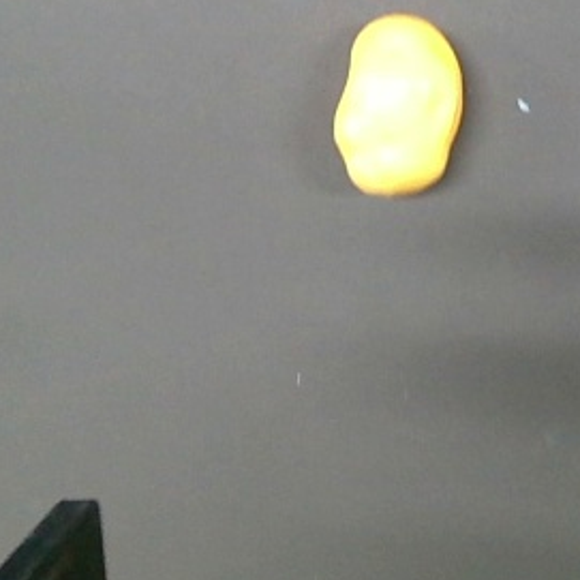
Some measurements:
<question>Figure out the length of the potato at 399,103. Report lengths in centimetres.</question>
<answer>~9.5 centimetres</answer>
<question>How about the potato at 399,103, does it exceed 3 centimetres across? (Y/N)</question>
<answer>Y</answer>
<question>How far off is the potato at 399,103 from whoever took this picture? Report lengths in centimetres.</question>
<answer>~42.5 centimetres</answer>
